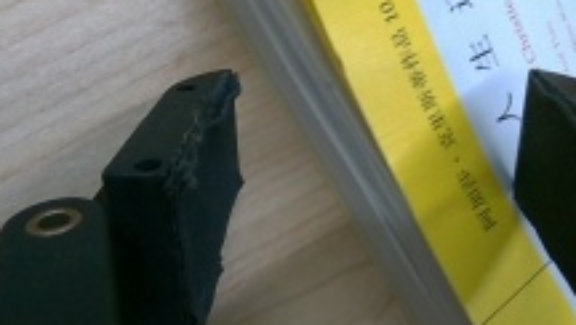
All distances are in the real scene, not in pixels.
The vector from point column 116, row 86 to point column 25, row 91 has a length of 1.5 centimetres.
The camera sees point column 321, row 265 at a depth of 11.1 centimetres.
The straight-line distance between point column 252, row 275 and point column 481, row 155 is 4.6 centimetres.
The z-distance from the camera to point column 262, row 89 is 11.9 centimetres.
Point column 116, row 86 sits 11.0 centimetres from the camera.
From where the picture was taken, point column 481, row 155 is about 9.8 centimetres away.
